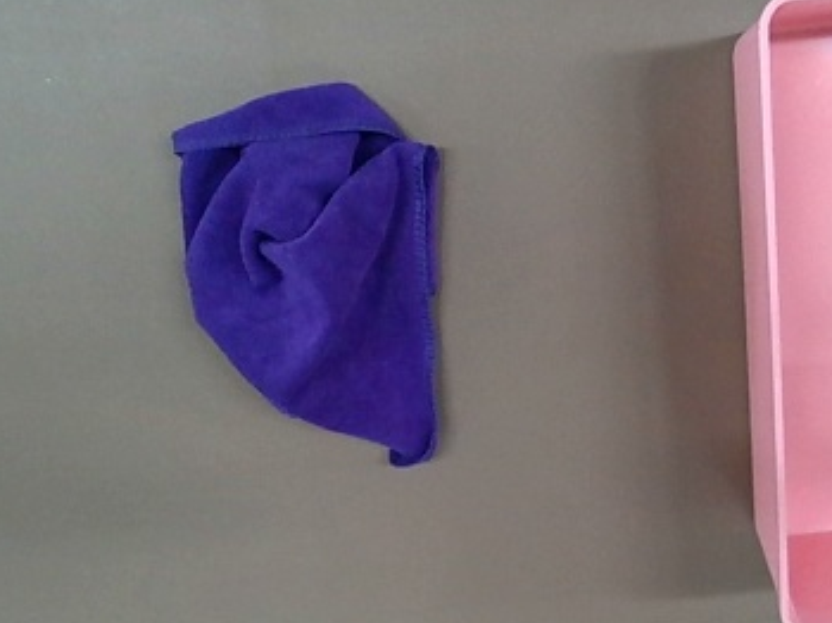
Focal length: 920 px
width of the cloth (mm)? No need to be exact. Reply in plain English. It's about 138mm across.
Compute the depth of the cloth in camera coordinates. I need it in mm. No need to be exact. Reply in plain English. Close to 482mm.
